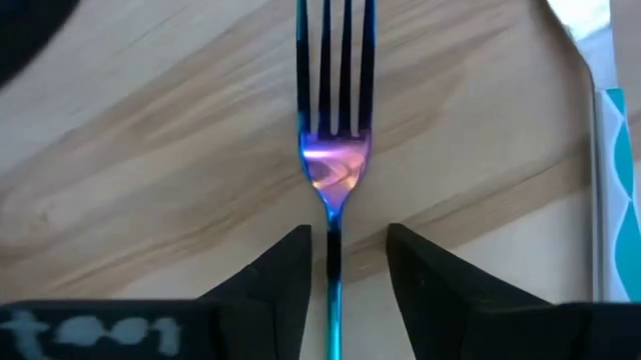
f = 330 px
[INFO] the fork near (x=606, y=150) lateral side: right
